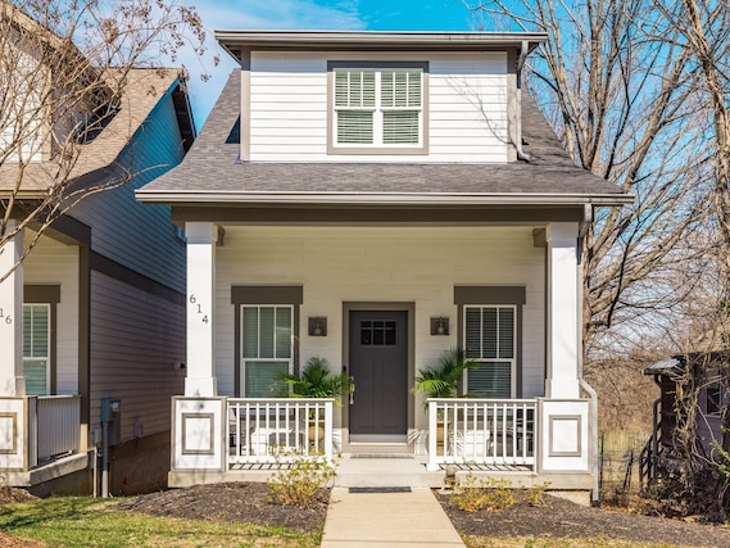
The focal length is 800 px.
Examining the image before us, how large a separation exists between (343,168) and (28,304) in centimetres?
532

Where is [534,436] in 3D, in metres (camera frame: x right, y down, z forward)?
(2.08, 2.00, 9.80)

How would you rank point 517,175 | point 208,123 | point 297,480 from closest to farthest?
1. point 297,480
2. point 517,175
3. point 208,123

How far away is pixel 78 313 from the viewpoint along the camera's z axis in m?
12.3

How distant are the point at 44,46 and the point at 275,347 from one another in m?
5.10

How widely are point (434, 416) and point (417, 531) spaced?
8.57ft

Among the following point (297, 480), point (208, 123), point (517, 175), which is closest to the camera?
point (297, 480)

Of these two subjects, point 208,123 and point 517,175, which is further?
point 208,123

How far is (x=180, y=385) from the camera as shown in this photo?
60.6 ft

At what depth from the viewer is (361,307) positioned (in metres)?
11.9

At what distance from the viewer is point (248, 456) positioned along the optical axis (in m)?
10.0

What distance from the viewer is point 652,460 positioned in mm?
18023

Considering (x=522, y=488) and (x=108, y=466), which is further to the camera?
(x=108, y=466)

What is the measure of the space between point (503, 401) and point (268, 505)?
3.22 m

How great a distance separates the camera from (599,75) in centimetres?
1610

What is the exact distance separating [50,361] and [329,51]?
20.5 feet

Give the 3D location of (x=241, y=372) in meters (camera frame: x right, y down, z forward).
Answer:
(-1.80, 1.44, 11.75)

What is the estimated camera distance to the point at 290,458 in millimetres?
10042

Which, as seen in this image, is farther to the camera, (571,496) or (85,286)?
(85,286)

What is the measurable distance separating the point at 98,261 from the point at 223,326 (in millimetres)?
2685

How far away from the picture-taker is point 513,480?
377 inches

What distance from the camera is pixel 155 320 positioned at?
16677 mm

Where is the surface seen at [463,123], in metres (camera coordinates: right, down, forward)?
(1.44, -2.18, 11.62)
